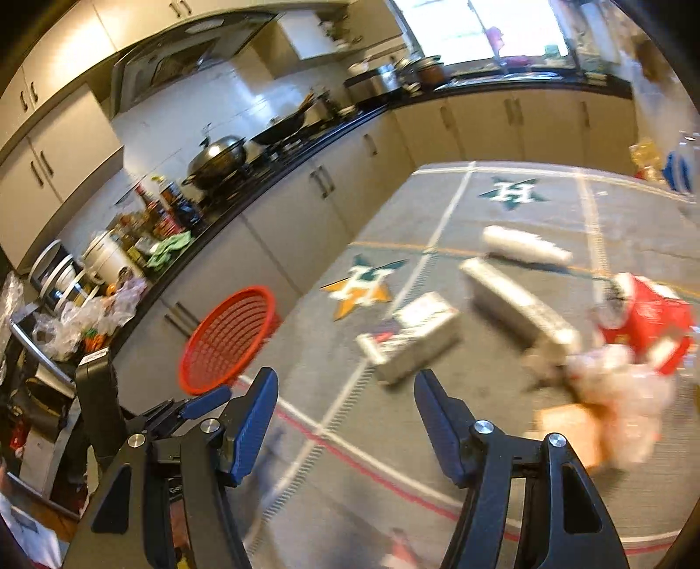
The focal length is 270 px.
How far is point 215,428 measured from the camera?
7.2 centimetres

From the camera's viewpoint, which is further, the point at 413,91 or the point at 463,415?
the point at 413,91

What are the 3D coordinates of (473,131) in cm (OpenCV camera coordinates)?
(68.8, -91.5, 110.7)

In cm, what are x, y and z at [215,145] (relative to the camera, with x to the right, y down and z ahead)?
(-54.2, -65.5, 88.3)

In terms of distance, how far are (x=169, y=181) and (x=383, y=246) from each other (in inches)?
36.96

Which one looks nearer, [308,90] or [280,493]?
[280,493]

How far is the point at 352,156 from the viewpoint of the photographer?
1157 millimetres

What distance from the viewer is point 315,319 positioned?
0.31 meters

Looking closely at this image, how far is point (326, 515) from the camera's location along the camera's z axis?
15.8 centimetres

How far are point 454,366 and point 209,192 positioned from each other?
1.18m

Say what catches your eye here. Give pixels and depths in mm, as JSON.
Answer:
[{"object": "boxes", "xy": [416, 339], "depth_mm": 195}]

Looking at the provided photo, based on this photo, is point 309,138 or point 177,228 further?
point 309,138

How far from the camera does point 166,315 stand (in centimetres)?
71.1

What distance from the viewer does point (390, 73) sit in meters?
1.16

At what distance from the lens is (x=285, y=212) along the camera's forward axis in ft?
3.19

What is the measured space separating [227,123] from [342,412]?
5.144ft

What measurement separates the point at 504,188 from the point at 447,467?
1.345 feet

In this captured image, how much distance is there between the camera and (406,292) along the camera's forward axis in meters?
0.28
